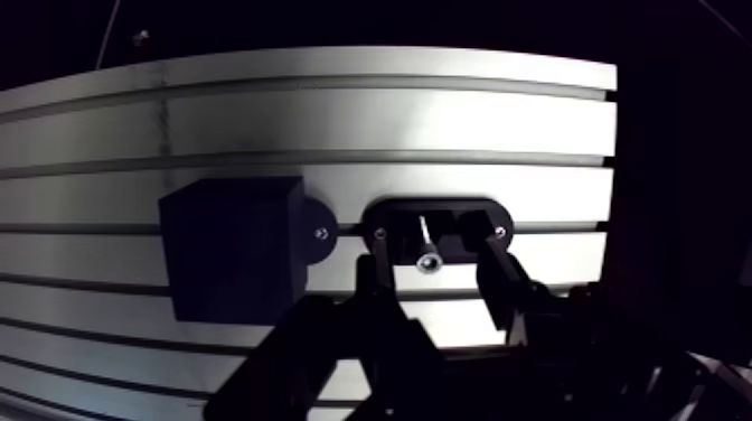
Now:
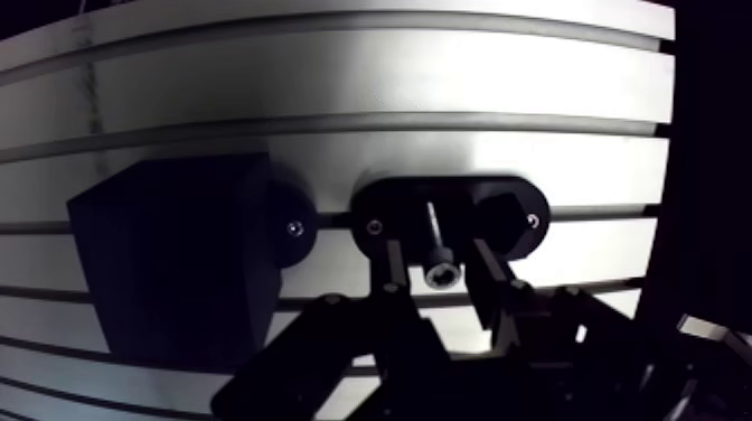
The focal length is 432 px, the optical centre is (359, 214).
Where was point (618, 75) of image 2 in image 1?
[569, 120]
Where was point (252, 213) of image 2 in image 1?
[295, 216]
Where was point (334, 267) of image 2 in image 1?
[348, 265]
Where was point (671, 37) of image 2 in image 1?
[614, 88]
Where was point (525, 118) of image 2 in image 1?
[495, 154]
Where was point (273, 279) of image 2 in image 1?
[303, 273]
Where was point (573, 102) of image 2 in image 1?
[532, 142]
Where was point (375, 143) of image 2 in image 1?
[382, 172]
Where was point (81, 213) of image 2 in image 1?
[171, 213]
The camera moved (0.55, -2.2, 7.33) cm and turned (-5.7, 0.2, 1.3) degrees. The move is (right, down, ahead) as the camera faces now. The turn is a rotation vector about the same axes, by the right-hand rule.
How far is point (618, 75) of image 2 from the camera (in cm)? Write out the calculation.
Same point in image 1: (569, 120)
Lens distortion: too large to triangulate
Depth ≈ 19.4 cm
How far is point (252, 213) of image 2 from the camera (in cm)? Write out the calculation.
Same point in image 1: (295, 216)
Lens distortion: small
With the camera's turn undone = (295, 216) rotated by (5.7, -0.2, -1.3) degrees = (293, 174)
Parallax in x = 293 - 252 = 41 px
Pixels from centre = 293 - 359 = -66 px
Depth = (focal length * move right - pixels from centre * move ahead) / parallax = (432 * 0.55 - (-66) * 7.33) / 41 = (237.6 - (-483.78)) / 41 = 721.38 / 41 = 17.6 cm
